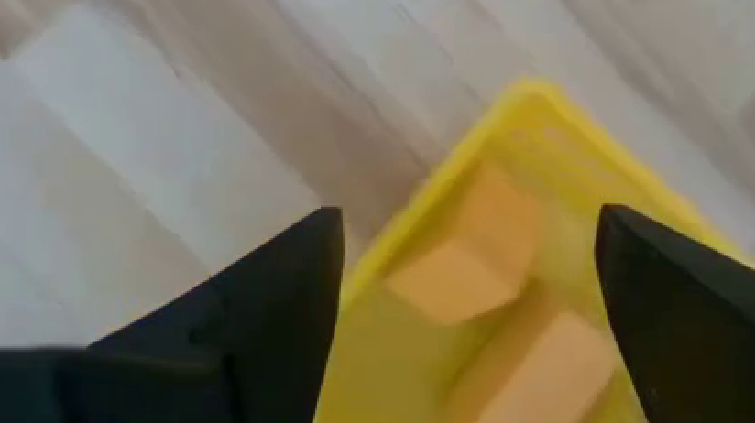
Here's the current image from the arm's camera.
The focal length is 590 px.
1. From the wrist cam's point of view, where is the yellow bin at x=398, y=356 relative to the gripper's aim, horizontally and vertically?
Left by 18 mm, down by 95 mm.
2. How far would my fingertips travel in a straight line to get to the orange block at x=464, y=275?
About 84 mm.
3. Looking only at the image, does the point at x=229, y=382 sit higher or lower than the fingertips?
Lower.
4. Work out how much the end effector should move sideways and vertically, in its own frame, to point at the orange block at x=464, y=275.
Right by 4 mm, down by 53 mm.
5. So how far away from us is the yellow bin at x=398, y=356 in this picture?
About 214 mm.
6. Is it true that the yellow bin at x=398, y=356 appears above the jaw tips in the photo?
No.
